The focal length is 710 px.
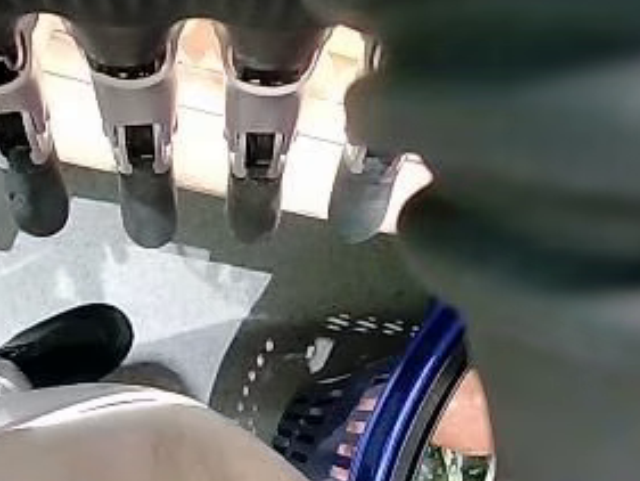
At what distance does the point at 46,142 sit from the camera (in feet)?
0.484

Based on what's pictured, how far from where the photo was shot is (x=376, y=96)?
0.068 meters

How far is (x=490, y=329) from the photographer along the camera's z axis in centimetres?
6.9

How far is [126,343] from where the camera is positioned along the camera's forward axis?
0.625m

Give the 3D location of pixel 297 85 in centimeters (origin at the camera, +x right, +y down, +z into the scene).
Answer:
(-0.5, -3.0, 15.5)

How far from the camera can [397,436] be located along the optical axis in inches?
13.77

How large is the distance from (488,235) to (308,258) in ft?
2.146

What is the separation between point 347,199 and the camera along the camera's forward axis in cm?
16.7

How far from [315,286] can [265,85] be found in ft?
1.874

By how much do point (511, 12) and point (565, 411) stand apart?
0.034 meters

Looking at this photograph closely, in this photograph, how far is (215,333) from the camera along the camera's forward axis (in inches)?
26.91

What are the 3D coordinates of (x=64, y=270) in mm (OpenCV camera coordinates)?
(-236, 24, 649)

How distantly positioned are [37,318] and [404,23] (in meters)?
0.637

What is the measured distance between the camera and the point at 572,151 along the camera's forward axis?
0.058 meters

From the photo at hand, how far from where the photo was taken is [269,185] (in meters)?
0.180

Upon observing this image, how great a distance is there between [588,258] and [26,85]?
0.107 metres

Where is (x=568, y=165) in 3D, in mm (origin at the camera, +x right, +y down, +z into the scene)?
(18, -5, 58)
